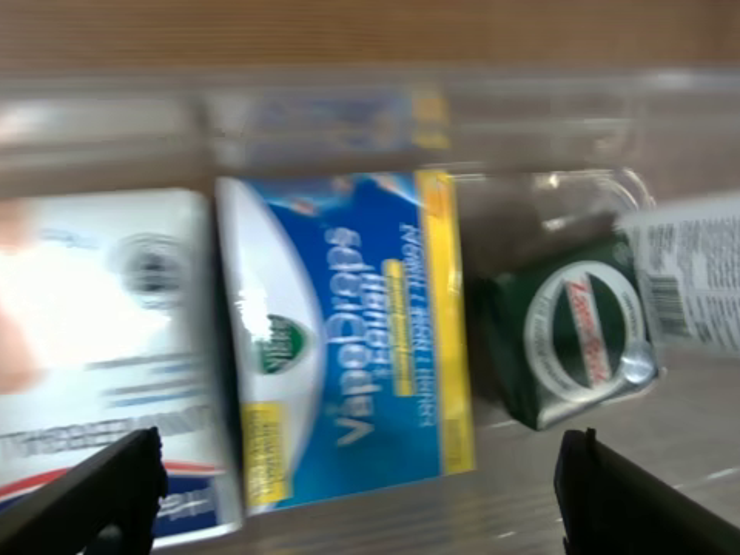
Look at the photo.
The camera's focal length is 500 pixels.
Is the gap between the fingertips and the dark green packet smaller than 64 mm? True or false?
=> False
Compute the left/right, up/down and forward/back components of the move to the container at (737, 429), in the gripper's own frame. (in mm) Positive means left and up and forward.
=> [-195, -111, 126]
